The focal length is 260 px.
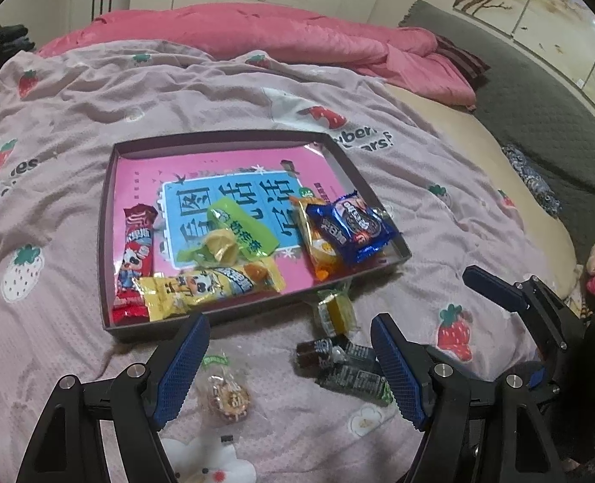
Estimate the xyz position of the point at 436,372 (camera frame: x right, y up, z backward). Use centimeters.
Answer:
(4.6, -4.2, -7.0)

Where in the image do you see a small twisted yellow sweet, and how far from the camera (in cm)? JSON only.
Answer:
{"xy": [220, 247], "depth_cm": 21.4}

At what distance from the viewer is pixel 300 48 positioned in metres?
0.613

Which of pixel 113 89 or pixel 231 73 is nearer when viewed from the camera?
pixel 113 89

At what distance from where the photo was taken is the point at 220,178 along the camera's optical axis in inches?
11.70

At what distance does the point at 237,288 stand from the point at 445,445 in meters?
0.179

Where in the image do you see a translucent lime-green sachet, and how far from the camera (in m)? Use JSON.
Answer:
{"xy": [242, 228], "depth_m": 0.253}

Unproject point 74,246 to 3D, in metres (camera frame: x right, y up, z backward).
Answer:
(-0.220, -0.004, -0.192)

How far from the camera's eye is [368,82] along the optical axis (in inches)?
22.97

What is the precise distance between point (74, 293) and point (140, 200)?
12.2 cm

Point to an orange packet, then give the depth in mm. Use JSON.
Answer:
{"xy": [319, 245], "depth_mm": 248}

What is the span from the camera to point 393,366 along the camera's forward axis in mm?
85

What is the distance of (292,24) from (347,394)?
925 millimetres

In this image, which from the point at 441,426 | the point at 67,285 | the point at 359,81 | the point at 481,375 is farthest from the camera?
the point at 359,81

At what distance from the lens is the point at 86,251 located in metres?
0.195

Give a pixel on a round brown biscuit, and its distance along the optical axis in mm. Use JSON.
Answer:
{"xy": [225, 395], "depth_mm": 152}

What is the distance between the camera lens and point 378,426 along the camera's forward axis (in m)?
0.182

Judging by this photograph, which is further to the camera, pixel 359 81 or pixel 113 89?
pixel 359 81

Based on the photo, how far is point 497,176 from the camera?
0.663 meters

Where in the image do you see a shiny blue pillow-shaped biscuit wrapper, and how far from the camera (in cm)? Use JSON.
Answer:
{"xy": [353, 228], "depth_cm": 23.8}

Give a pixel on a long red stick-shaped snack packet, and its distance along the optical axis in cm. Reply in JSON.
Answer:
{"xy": [136, 253], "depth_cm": 19.0}

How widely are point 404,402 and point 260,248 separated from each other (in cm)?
20.0

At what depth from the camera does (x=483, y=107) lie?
3.712 feet
